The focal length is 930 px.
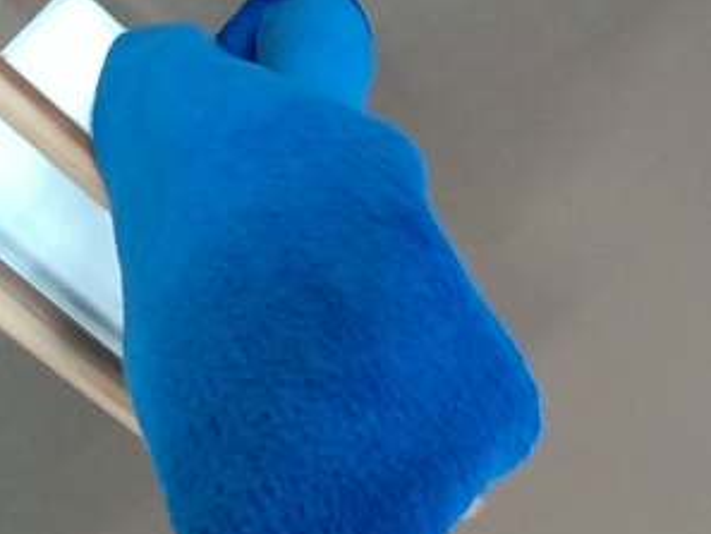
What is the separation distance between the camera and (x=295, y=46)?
0.357 metres

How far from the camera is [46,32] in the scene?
37.3cm

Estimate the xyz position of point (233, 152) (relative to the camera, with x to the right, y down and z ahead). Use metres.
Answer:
(-0.024, -0.022, 0.180)

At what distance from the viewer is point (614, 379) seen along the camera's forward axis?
0.473 metres

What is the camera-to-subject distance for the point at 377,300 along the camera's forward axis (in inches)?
5.74

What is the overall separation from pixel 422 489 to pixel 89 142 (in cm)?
19.9

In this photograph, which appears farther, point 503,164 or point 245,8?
point 503,164

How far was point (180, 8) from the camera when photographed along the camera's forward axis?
1.260ft

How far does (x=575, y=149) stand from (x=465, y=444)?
32.2 centimetres

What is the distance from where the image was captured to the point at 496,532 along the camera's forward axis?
19.23 inches

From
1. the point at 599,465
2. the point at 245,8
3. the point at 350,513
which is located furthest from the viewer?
the point at 599,465

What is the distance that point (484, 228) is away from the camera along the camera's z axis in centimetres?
43.6

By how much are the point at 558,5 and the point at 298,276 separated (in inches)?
11.93

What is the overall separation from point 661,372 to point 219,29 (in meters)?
0.279

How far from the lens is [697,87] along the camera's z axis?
0.433 metres

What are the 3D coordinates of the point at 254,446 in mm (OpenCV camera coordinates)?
(-14, 24, 128)

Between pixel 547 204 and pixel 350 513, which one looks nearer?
pixel 350 513

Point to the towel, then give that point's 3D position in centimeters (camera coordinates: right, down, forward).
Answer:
(312, 346), at (-0.6, 1.2, 14.0)
